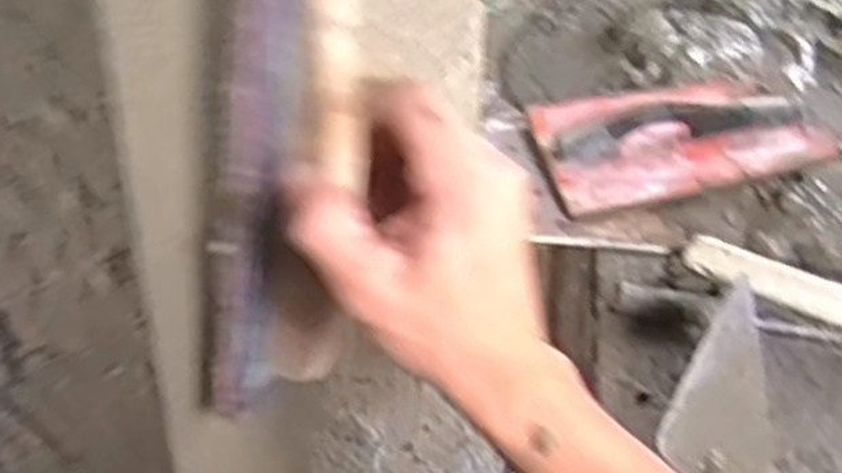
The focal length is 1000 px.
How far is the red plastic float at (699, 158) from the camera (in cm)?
99.7
